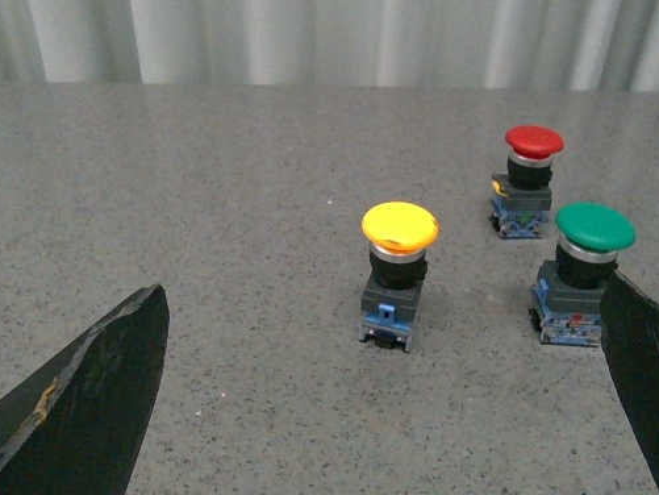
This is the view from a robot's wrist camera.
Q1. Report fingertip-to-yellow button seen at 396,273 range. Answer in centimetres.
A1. From the end effector fingertips to the yellow button seen at 396,273 it is 16.4 centimeters.

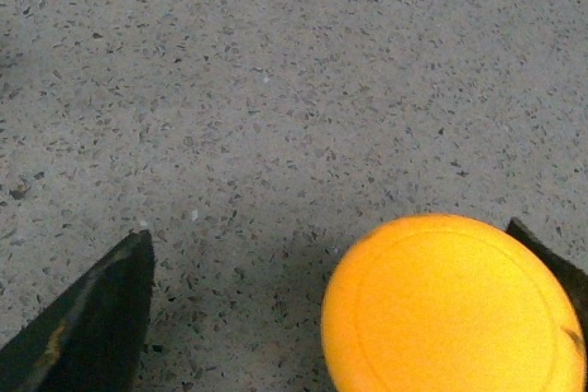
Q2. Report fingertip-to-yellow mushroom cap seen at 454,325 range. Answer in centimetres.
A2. From the end effector fingertips to the yellow mushroom cap seen at 454,325 it is 3.5 centimeters.

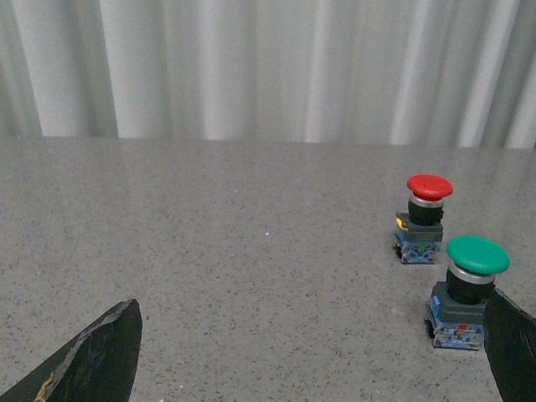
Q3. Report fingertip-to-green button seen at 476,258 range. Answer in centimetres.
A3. From the end effector fingertips to the green button seen at 476,258 it is 19.1 centimeters.

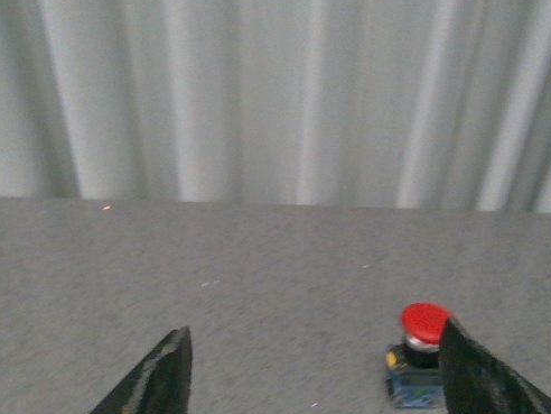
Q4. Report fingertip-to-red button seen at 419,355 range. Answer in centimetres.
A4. From the end effector fingertips to the red button seen at 419,355 it is 22.1 centimeters.

